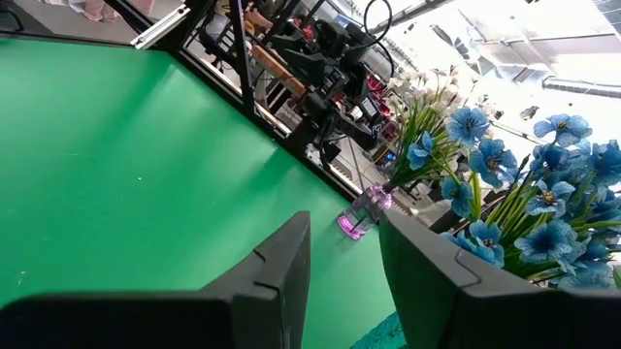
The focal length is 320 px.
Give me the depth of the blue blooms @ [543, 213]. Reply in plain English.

About 22.7 centimeters.

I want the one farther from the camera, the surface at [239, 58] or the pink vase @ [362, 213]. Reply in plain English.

The more distant is the surface at [239, 58].

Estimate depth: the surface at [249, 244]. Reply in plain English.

38.4 centimeters.

